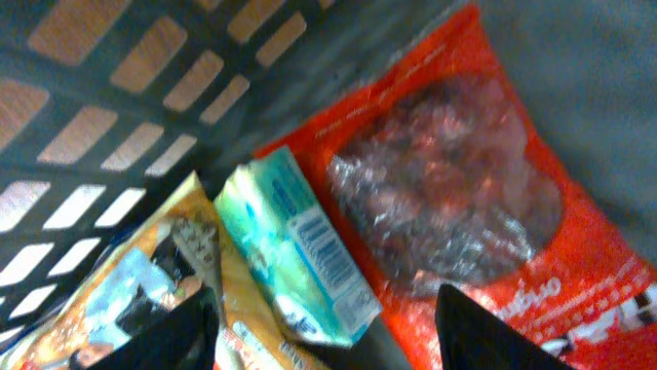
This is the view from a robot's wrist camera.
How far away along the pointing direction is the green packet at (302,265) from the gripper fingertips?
33 millimeters
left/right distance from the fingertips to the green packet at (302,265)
left by 10 millimeters
